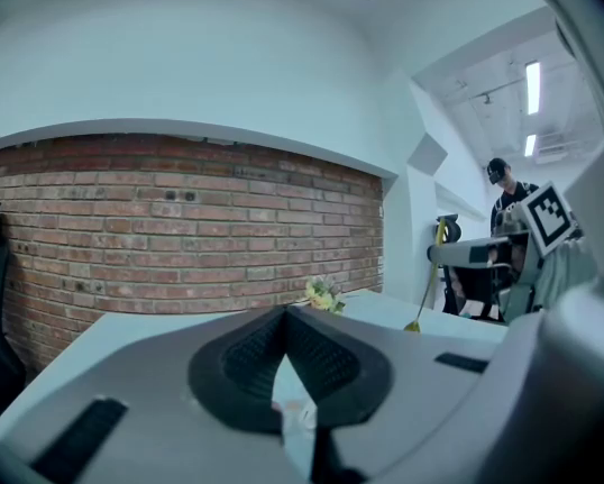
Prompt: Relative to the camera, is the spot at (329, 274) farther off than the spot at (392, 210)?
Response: No.

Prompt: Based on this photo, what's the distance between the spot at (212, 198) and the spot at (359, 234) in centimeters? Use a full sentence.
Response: The estimated distance from the spot at (359, 234) to the spot at (212, 198) is 76.1 cm.

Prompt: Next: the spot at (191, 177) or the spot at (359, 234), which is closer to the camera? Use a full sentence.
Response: Of the spot at (191, 177) and the spot at (359, 234), the shallower in depth is the spot at (191, 177).

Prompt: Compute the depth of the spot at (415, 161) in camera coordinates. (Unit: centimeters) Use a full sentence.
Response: Along the camera's viewing axis, the spot at (415, 161) is 86.7 cm out.

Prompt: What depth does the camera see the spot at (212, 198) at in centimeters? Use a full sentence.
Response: Along the camera's viewing axis, the spot at (212, 198) is 56.7 cm out.

